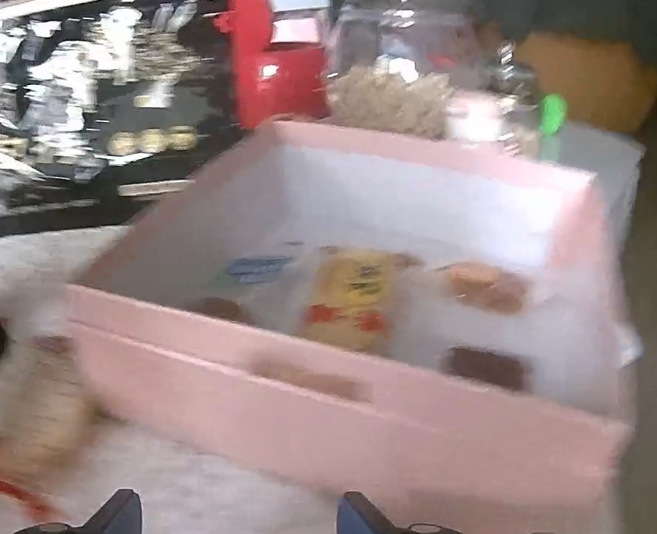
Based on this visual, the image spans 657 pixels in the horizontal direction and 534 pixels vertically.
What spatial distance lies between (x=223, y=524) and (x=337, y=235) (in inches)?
7.86

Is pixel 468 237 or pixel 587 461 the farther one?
pixel 468 237

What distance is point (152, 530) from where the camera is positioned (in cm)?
17.1

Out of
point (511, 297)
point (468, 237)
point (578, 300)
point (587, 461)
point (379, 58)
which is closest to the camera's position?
point (587, 461)

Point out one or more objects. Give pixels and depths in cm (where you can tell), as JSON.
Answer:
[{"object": "small blue-labelled packet", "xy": [257, 265], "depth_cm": 30.7}, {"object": "red container", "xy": [268, 63], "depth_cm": 105.9}, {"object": "yellow-and-red packet", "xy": [353, 304], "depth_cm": 25.0}, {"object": "clear jar", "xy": [416, 63]}]

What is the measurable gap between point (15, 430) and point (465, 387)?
179mm

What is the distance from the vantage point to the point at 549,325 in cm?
26.3

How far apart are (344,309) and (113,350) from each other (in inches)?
4.08

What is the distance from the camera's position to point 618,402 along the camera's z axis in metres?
0.14

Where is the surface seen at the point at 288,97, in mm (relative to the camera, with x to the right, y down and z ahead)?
(-71, -345, 1082)

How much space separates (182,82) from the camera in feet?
1.14

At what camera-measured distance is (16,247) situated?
0.35 meters

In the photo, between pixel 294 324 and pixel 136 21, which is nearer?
pixel 294 324

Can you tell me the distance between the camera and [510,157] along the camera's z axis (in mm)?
296

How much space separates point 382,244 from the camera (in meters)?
0.33

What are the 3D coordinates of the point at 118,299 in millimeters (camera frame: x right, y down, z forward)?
(-71, 10, 178)

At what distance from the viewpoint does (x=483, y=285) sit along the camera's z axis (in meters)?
0.28

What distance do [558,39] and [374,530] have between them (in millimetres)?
1704
